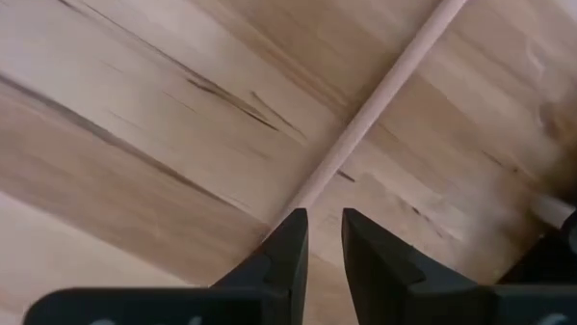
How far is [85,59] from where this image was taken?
0.13m

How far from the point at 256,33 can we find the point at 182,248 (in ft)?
0.34

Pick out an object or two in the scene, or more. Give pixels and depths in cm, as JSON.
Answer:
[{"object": "wooden pencil", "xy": [370, 121], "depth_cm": 14.0}]

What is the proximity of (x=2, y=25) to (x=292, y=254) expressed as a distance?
5.53 inches

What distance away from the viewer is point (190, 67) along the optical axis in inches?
5.10

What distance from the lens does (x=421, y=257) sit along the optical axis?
68 millimetres

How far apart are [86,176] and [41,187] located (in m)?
0.02

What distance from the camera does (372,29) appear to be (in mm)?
129

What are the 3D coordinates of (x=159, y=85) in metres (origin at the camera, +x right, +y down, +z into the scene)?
(-0.053, -0.032, 0.131)

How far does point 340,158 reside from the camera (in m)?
0.14

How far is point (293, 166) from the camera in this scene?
144 mm

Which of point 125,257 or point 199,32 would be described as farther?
point 125,257

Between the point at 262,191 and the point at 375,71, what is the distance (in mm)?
73

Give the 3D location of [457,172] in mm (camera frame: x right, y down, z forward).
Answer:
(83, 5, 150)

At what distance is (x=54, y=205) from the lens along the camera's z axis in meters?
0.14

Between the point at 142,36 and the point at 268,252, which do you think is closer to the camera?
the point at 268,252

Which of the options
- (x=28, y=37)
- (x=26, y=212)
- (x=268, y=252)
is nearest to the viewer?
(x=268, y=252)

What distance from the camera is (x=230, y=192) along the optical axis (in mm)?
147
